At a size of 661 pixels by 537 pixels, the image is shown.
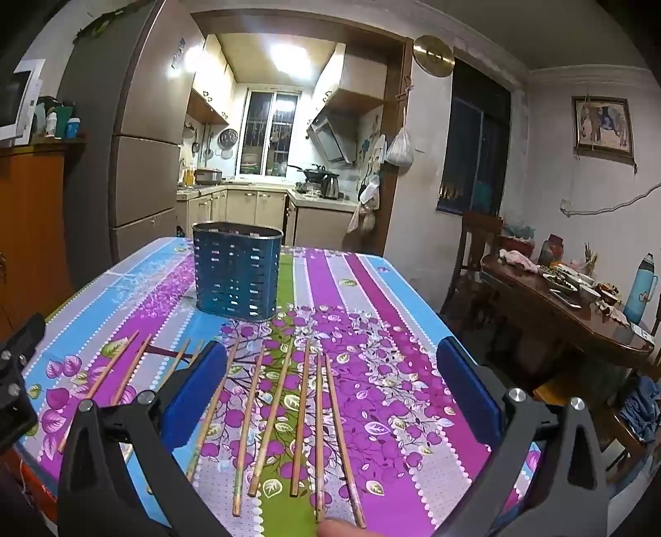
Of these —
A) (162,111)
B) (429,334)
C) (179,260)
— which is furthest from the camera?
(162,111)

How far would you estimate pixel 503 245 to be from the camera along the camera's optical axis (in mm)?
1712

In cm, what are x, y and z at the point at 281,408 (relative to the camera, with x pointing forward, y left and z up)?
(24.7, 5.6, -14.9)

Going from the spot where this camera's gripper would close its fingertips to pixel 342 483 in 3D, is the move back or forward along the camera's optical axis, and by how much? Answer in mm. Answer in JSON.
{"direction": "forward", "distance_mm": 41}

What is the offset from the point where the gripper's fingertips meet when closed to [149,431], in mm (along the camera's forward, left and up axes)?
(-82, 54, -9)

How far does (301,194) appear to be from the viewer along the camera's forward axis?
2.181 metres

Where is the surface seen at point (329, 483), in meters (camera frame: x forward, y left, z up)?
(0.169, 0.002, -0.189)

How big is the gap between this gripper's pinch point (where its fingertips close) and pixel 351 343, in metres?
0.265

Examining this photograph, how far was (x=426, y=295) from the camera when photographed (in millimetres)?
1924

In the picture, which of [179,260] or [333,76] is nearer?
[179,260]

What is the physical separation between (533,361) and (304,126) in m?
3.739

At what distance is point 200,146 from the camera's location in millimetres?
2750

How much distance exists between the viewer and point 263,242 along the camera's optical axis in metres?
0.349

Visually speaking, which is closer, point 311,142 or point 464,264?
point 464,264

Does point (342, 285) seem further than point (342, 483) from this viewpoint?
Yes

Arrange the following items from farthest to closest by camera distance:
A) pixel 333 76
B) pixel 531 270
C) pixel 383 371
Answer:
pixel 333 76, pixel 531 270, pixel 383 371

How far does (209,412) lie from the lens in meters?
0.214

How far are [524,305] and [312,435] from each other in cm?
96.2

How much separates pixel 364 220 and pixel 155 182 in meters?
1.294

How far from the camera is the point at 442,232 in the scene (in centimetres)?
175.0

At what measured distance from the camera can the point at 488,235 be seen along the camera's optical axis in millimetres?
1775

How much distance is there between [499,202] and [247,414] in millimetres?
2489

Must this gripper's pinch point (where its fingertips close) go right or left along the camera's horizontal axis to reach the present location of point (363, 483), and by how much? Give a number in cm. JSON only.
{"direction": "right", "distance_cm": 2.7}

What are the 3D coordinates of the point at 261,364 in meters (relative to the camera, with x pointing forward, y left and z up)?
(0.308, 0.093, -0.119)

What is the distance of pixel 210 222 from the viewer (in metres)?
0.405

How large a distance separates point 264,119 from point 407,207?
8.969 ft

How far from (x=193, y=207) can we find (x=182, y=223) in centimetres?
18.7
